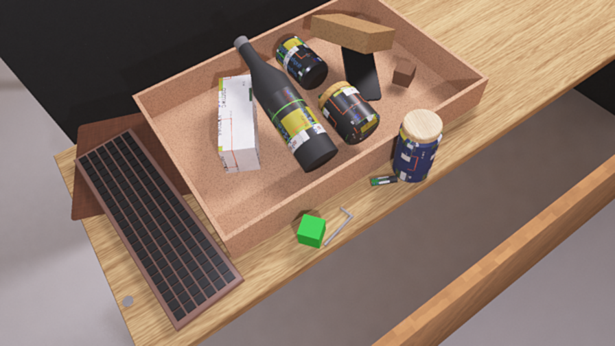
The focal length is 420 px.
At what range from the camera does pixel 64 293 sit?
1.588 meters

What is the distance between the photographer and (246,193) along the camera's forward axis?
807mm

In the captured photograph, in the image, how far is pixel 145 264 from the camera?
723mm

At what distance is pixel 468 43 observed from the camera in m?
1.006

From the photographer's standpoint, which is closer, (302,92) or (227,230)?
(227,230)

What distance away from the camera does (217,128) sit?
2.955ft

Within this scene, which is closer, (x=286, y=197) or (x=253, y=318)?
(x=286, y=197)

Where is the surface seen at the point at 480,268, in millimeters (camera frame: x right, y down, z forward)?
(238, 132, 581)

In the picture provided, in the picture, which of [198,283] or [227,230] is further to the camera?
[227,230]

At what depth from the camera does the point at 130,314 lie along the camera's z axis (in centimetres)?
69.4

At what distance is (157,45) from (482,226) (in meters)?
1.324

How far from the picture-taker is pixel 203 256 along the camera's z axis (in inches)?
28.55

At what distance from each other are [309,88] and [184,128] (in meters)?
0.284

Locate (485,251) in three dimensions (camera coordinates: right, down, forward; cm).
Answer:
(66.8, 29.5, 158.5)

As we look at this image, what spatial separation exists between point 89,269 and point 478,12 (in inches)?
62.93

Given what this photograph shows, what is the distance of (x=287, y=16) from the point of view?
4.717ft

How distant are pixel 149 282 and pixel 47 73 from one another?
0.720 meters

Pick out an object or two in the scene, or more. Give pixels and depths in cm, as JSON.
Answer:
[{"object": "bottle", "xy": [287, 110], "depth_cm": 77.9}, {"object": "can", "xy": [301, 63], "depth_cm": 89.5}, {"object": "box", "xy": [352, 33], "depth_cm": 83.6}, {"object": "hex key", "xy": [341, 226], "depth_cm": 75.4}]
